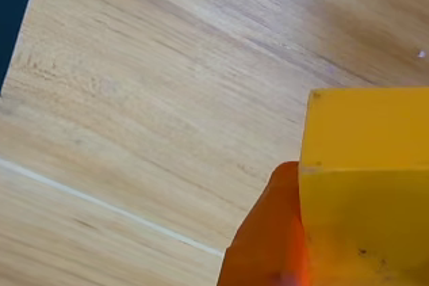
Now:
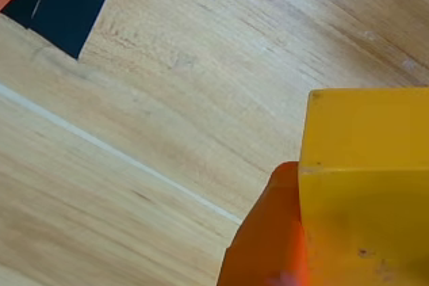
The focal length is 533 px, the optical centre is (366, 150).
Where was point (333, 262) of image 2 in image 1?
moved
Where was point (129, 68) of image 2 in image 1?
[53, 99]
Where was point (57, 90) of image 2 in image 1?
out of view
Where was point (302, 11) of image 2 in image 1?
[215, 27]
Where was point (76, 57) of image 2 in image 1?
out of view
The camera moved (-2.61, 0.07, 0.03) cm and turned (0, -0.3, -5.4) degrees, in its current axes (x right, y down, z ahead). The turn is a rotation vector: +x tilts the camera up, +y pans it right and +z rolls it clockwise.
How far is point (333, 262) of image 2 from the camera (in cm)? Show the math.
Match in image 1: it moved, so can't triangulate
Estimated depth ≈ 12.1 cm
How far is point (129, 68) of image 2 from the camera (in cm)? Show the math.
Match in image 1: (53, 99)
Lens distortion: small
Corrected for the turn = (53, 99) rotated by (0, 0.3, 5.4) degrees = (63, 70)
Parallax in x = 63 - 129 = -66 px
Pixels from centre = 63 - 366 = -303 px
Depth = (focal length · move right - pixels from centre · move ahead) / parallax = (533 · (-2.61) - (-303) · 0.03) / (-66) = (-1391.13 - (-9.09)) / (-66) = -1382.04 / (-66) = 20.9 cm
